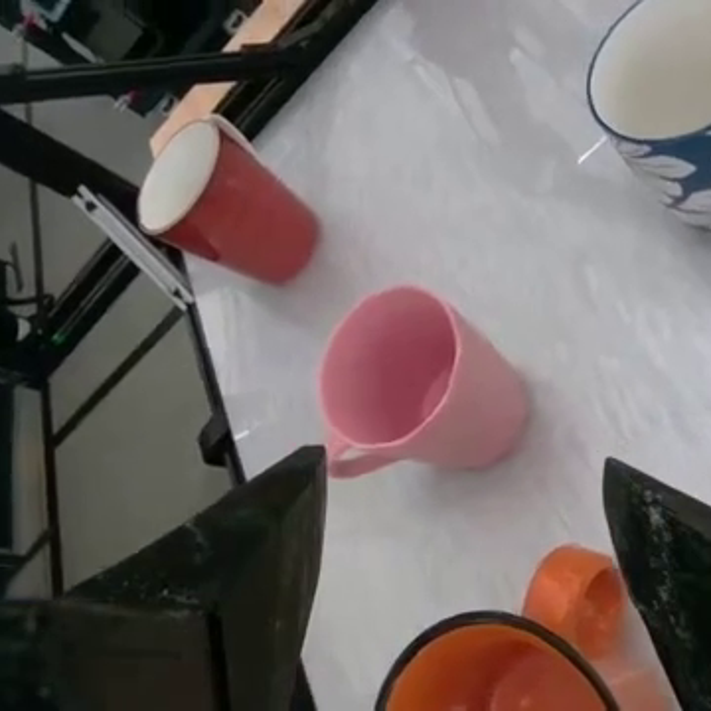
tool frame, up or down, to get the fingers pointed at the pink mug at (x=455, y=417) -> It's down.
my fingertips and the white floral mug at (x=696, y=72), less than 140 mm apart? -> nope
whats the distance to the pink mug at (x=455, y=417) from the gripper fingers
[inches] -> Around 7.9 in, I'd say.
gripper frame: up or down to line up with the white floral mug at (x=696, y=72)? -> Move up.
